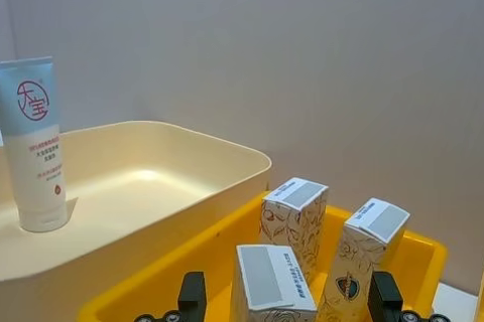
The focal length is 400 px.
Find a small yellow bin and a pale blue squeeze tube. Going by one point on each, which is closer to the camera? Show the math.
Small yellow bin: at (151, 291), depth ~ 27.2 cm
Pale blue squeeze tube: at (23, 87), depth ~ 37.1 cm
Depths: 27.2 < 37.1
Closer: small yellow bin
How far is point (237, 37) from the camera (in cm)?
46.3
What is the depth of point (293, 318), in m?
0.20
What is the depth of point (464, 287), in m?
0.41
